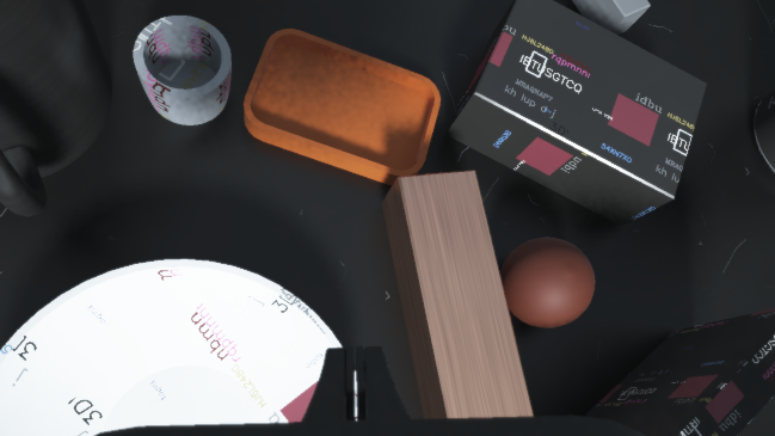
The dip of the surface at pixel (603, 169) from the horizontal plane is 88 deg.
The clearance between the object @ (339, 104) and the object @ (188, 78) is 0.8 centimetres.
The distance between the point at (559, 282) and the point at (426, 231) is 5.8 centimetres.
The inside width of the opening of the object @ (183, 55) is 3.2 centimetres.
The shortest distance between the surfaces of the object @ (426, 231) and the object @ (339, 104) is 0.8 centimetres.
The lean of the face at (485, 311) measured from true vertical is 90 deg.
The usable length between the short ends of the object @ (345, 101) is 8.1 centimetres.
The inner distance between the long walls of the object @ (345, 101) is 5.0 centimetres.
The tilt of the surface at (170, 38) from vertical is 2 deg.
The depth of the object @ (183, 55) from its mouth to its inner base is 2.4 centimetres.
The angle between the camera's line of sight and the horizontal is 65 deg.
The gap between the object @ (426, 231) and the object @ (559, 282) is 0.6 centimetres.
